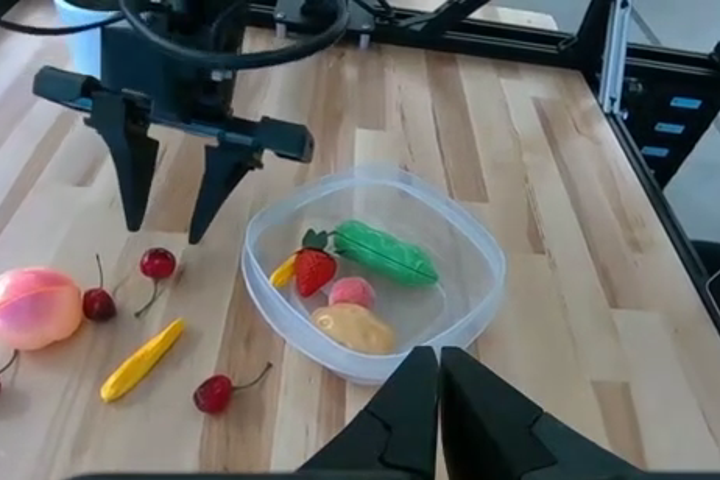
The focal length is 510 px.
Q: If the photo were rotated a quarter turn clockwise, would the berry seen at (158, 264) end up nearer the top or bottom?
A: Top
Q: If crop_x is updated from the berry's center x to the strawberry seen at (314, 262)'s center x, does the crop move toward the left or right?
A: Right
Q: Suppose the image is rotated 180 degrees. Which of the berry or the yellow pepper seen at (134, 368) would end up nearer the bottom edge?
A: The berry
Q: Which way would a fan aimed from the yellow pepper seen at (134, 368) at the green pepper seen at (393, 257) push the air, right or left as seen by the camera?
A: Right
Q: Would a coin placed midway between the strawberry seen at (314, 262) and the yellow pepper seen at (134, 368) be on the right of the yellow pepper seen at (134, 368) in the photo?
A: Yes
